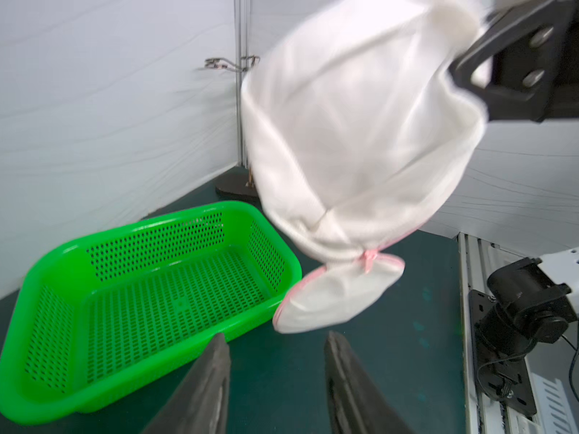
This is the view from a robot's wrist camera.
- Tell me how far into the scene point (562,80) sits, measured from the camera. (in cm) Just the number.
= 14
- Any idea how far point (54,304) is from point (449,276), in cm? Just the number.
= 73
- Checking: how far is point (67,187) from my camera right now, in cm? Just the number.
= 45
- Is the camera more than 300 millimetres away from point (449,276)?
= Yes
